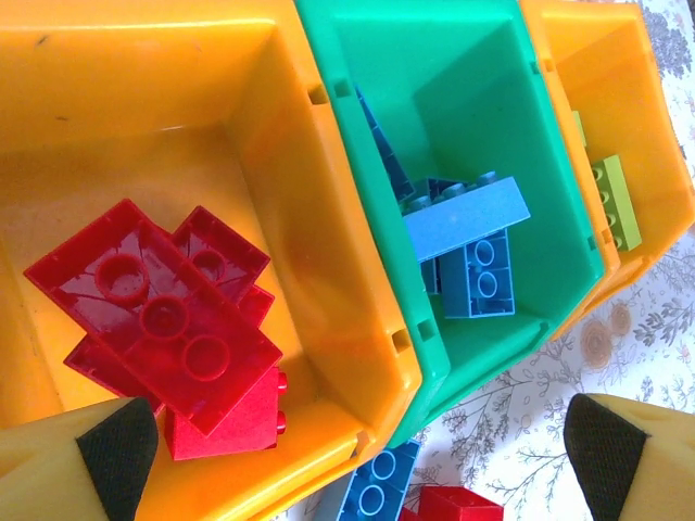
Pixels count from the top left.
Operator: With x increasing rightward, is the step dx from the blue brick located at <476, 270> to the image centre positive?
Options: no | yes
Robot: no
Operator: From the camera's view, which way should the blue brick located at <476, 270> not be slid if it is meant to get closer to the blue lego located at <370, 493> sideways: right or left?
Options: left | right
Robot: right
Operator: Should the camera pan right to bring the orange-yellow container located at <177, 105> to the centre of the shot?
Options: yes | no
Robot: no
Operator: Suppose the left side of the image were blacked out. Would the part of the orange-yellow container located at <177, 105> be hidden?
Options: no | yes
Robot: yes
